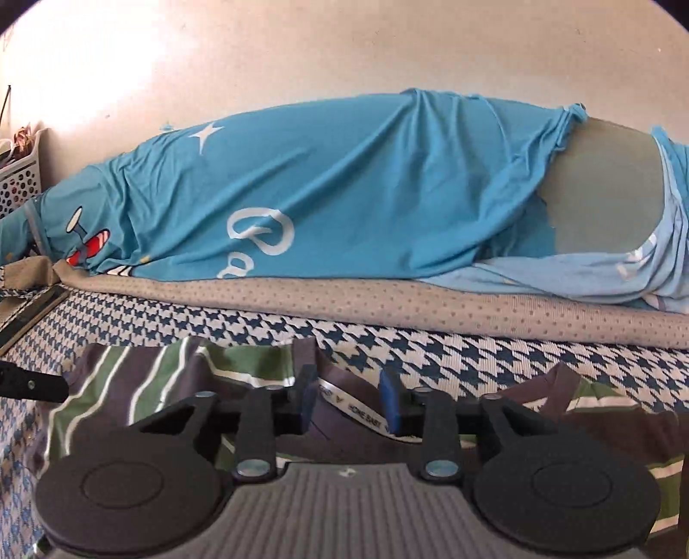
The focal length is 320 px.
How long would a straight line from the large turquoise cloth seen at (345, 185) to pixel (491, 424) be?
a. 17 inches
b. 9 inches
b
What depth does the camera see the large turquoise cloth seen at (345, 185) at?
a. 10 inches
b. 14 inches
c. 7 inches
a
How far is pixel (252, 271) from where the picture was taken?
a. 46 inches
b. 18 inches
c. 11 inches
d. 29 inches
c
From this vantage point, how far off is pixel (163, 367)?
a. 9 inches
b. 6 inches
a
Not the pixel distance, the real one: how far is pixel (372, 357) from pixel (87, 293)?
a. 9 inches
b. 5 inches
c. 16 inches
c
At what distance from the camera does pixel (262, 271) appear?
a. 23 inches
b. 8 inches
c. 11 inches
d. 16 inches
c
